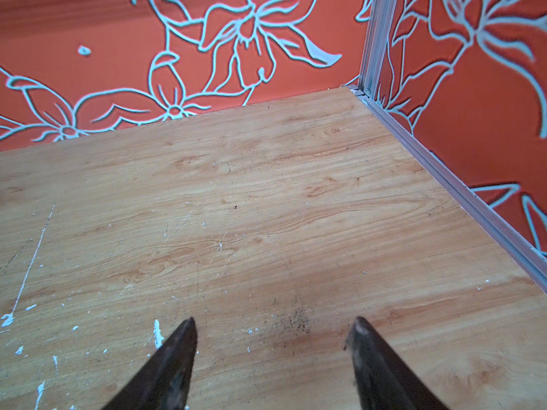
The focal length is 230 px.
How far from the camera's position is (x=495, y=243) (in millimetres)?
257

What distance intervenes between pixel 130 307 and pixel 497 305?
0.365 meters

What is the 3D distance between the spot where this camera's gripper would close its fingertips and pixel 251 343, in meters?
0.143

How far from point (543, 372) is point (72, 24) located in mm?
733

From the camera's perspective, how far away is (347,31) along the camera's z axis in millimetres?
484

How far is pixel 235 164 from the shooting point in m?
0.383

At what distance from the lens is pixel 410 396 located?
0.193 ft

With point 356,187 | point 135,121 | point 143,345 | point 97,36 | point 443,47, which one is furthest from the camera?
point 135,121

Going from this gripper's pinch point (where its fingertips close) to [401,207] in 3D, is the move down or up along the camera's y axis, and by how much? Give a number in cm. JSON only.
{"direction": "up", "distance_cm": 4.5}

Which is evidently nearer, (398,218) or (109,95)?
(398,218)

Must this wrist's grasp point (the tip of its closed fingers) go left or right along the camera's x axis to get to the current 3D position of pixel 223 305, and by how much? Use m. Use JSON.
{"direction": "left", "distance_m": 0.051}

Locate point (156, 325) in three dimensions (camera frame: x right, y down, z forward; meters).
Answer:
(-0.118, 0.113, 0.234)

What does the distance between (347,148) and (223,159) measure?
0.211 m

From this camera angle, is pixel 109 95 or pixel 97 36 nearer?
pixel 97 36

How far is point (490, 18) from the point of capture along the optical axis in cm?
29.0

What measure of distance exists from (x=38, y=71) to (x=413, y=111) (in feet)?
2.378

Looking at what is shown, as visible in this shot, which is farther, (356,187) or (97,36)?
(97,36)

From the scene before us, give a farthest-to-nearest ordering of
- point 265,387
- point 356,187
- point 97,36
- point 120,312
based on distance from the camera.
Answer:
point 97,36 → point 356,187 → point 120,312 → point 265,387

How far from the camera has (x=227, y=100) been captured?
530 millimetres

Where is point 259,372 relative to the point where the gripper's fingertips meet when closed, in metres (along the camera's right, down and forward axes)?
(-0.011, 0.088, 0.107)

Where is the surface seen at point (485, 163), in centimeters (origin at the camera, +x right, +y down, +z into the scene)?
(31.1, -5.7, 33.5)

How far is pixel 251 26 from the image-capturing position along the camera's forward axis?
44.4cm

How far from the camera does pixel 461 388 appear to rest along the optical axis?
7.27 inches

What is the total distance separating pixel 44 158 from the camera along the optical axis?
1.462ft

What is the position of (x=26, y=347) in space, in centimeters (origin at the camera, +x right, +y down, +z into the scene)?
(-24.6, 13.3, 23.2)

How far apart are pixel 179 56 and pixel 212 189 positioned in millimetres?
294

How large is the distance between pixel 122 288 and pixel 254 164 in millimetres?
235
